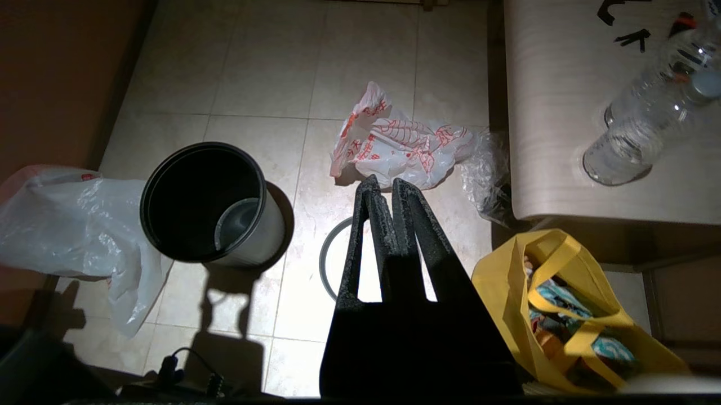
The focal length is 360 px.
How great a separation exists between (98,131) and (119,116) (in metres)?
0.09

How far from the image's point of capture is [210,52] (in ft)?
3.86

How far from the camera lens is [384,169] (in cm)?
86.7

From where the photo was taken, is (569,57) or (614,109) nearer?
(614,109)

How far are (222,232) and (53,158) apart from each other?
0.48 meters

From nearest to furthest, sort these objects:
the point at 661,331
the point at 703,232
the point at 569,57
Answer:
the point at 703,232
the point at 569,57
the point at 661,331

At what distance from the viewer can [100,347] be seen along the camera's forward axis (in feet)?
2.95

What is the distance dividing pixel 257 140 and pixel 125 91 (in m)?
0.51

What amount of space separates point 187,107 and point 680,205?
1.22 meters

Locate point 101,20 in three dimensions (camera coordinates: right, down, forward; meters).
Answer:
(-0.771, -0.545, 1.058)

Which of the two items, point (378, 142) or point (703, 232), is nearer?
point (703, 232)

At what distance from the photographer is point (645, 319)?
82.8 cm

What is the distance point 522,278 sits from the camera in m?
0.61

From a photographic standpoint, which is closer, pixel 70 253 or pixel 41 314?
pixel 70 253

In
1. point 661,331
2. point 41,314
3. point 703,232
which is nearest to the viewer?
point 703,232

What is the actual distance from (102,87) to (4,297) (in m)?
0.62

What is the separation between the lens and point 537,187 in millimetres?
534

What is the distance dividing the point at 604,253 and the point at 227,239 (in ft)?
3.01

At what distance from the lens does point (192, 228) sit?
2.852ft

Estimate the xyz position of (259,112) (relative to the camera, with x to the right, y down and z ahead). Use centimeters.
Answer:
(-30.9, -27.8, 108.7)

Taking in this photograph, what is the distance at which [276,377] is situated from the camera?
84.6cm

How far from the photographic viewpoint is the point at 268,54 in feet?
3.77

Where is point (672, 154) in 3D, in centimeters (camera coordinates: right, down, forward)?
(45.9, -7.3, 52.5)
